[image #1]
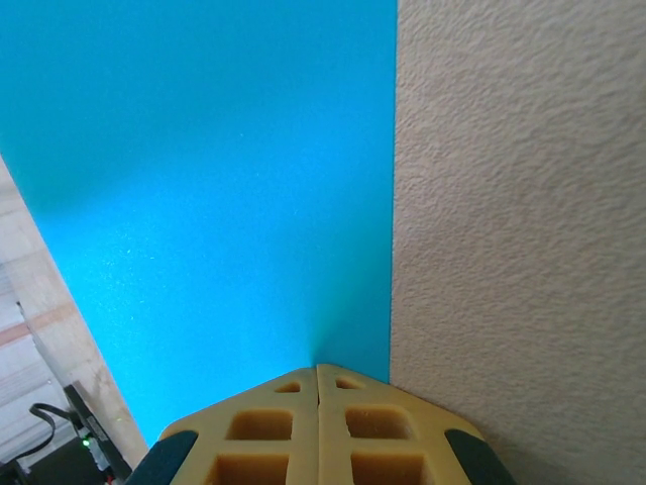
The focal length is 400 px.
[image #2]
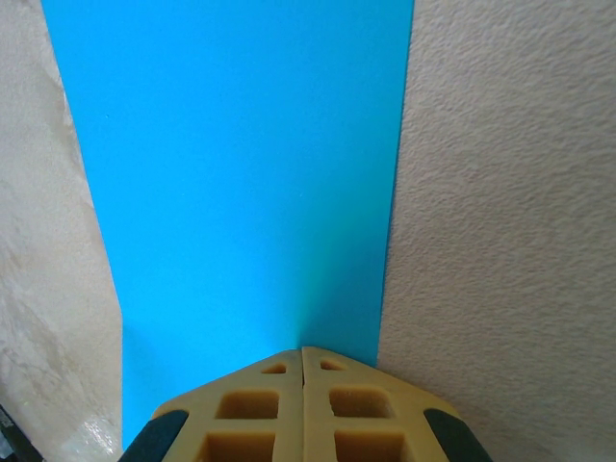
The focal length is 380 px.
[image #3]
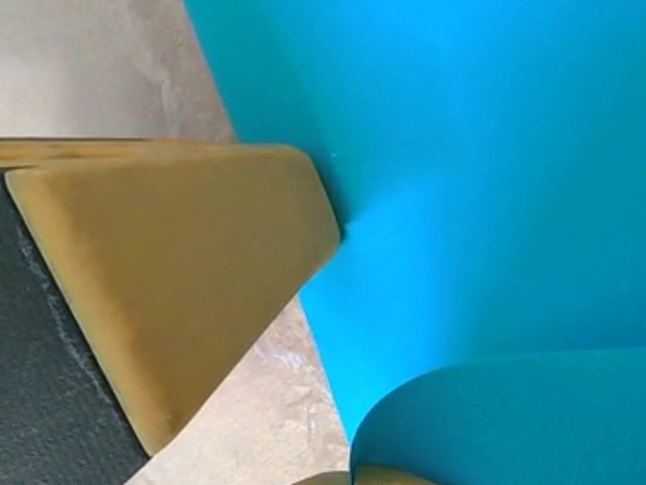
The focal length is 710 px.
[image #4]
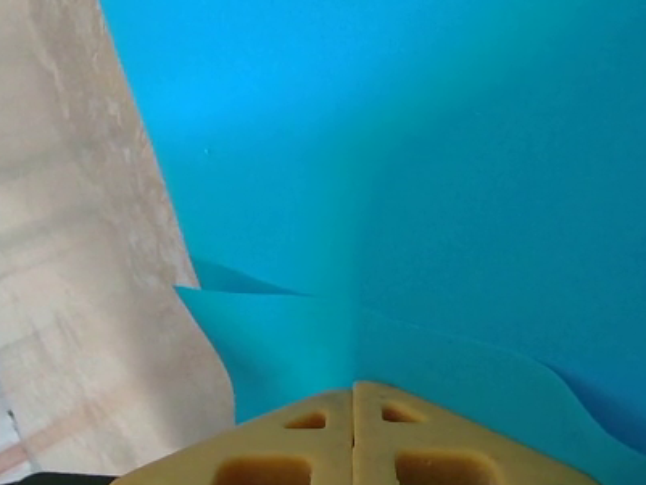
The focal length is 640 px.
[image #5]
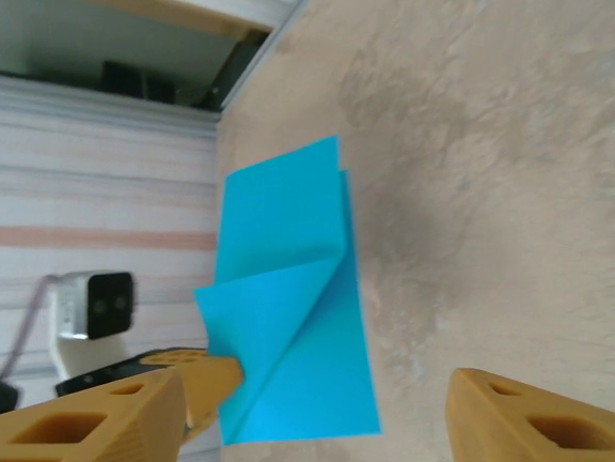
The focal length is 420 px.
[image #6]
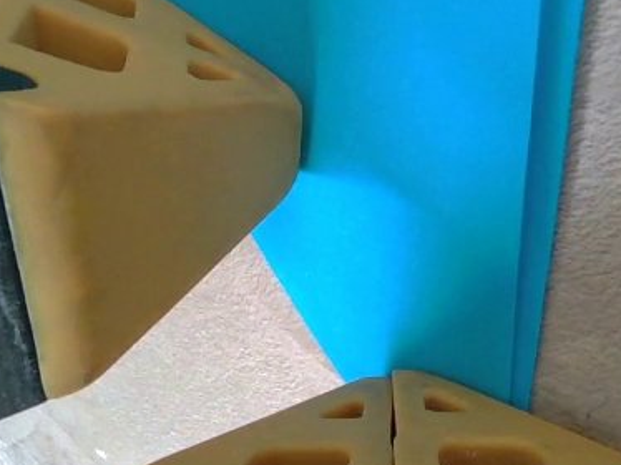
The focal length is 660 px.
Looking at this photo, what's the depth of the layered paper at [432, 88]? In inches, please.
2.8 inches

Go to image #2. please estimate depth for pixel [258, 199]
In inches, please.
3.2 inches

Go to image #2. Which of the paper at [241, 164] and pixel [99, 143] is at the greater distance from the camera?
Pixel [99, 143]

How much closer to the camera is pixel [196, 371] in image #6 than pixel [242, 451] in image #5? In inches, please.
20.1 inches

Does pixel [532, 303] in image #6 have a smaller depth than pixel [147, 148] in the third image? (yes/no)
Yes

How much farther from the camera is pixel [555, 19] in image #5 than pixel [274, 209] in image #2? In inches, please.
5.8 inches

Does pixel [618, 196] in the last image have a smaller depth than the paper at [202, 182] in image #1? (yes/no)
Yes

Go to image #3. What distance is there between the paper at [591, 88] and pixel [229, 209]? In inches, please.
1.8 inches

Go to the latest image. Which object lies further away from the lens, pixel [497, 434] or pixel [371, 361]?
Pixel [371, 361]

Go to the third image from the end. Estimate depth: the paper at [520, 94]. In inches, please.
2.1 inches

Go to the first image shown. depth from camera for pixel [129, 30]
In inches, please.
3.3 inches

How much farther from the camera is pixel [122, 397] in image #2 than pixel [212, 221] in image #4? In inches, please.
2.6 inches

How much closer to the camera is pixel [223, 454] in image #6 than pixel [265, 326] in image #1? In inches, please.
1.0 inches

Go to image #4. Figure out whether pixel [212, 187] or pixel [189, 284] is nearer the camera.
Pixel [212, 187]

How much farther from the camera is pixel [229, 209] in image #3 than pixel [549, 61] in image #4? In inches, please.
1.5 inches

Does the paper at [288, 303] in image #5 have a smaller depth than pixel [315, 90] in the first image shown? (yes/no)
No

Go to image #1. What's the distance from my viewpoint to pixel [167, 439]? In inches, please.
2.4 inches

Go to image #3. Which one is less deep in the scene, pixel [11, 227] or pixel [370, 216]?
Pixel [11, 227]

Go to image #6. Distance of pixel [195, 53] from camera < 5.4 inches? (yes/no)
Yes

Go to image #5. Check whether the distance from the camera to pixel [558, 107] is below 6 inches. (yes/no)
No

